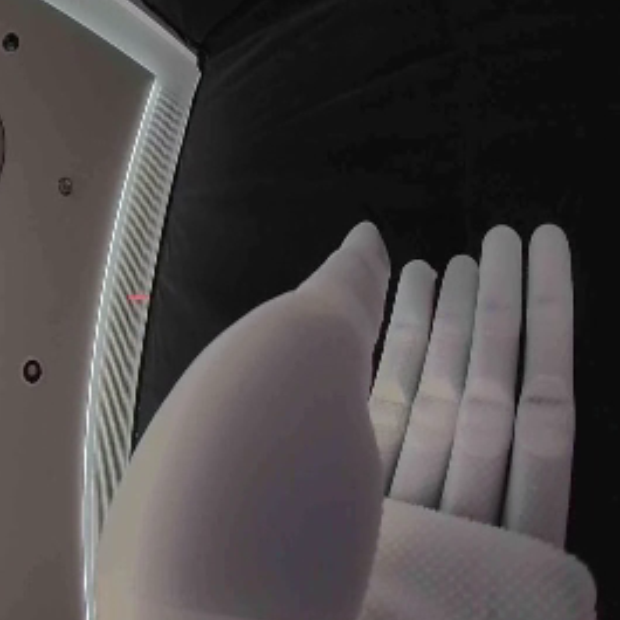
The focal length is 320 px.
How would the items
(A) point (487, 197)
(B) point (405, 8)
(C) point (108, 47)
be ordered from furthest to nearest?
(C) point (108, 47), (B) point (405, 8), (A) point (487, 197)

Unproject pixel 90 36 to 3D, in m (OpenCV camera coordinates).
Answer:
(-0.952, -0.968, 1.017)

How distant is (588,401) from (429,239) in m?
0.392

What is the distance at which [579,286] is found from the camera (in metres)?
0.434

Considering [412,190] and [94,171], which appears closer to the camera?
[412,190]

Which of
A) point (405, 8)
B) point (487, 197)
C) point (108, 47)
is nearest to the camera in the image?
point (487, 197)

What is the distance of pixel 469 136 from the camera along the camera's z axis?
23.86 inches

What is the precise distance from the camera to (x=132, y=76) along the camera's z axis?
3.980 feet

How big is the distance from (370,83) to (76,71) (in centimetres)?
120.5

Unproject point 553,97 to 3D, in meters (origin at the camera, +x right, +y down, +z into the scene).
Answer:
(0.502, -0.366, 0.498)

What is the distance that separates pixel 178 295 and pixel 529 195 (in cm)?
115.1

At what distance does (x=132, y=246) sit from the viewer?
1276mm

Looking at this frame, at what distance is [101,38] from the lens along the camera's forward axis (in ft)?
3.493

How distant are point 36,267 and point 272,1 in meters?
1.322

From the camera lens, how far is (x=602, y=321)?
400mm

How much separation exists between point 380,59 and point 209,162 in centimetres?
75.8

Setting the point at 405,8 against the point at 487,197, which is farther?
the point at 405,8

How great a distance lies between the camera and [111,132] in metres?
1.175

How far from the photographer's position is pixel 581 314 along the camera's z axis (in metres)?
0.425

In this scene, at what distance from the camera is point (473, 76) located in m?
0.617

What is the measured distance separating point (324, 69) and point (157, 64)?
0.941m

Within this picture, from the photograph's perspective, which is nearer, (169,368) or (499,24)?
(499,24)

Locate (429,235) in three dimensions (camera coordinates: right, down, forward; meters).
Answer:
(0.246, -0.127, 0.628)
